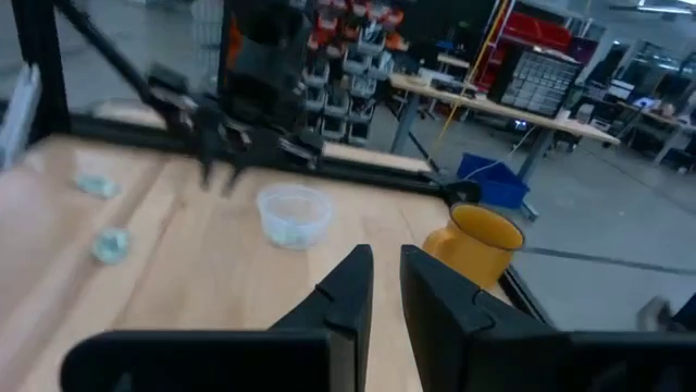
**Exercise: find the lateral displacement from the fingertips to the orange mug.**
About 6.0 inches right, I think.

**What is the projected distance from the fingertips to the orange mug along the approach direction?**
Something like 12.4 inches.

